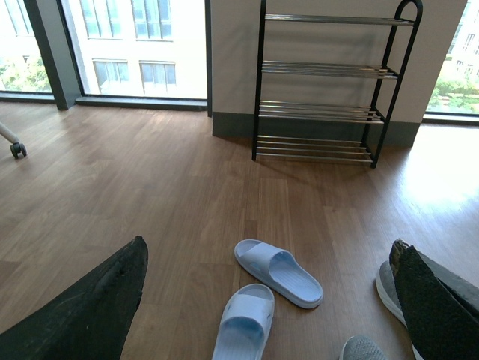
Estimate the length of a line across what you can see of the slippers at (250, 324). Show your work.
True span ~ 9.5 cm
Endpoints: (221, 318), (270, 329)
Apparent span = sqrt((270 - 221)**2 + (329 - 318)**2) = 50 px
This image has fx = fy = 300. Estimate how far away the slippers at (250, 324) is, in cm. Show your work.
Depth = focal length * true span / apparent span = 300 * 9.5 / 50 = 57.0 cm
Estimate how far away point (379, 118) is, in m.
1.224
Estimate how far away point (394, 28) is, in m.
1.066
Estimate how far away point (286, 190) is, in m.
1.009
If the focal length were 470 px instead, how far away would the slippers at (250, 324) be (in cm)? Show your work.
Depth = focal length * true span / apparent span = 470 * 9.5 / 50 = 89.3 cm
